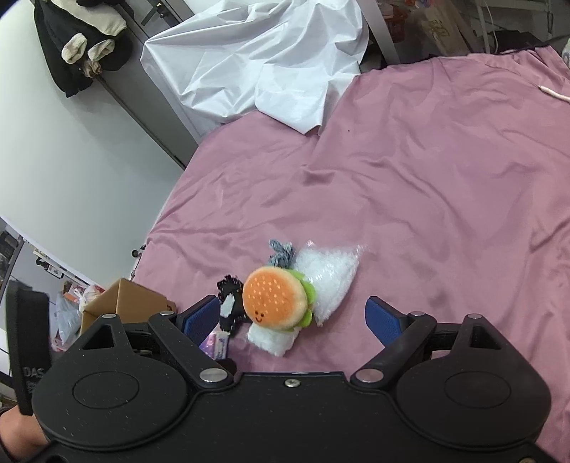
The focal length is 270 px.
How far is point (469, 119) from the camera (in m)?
0.259
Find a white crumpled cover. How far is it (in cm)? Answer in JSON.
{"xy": [257, 61], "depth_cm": 62.0}
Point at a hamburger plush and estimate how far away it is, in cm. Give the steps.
Position in the image: (274, 297)
Opposite edges: (276, 266), (276, 330)
Size in the image = 330 - 266 = 64 px
Real size ~ 5.0 cm
Depth = focal length * real size / size in the image = 270 * 5.0 / 64 = 21.1 cm
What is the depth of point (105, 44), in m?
0.707
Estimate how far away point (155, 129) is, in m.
1.387
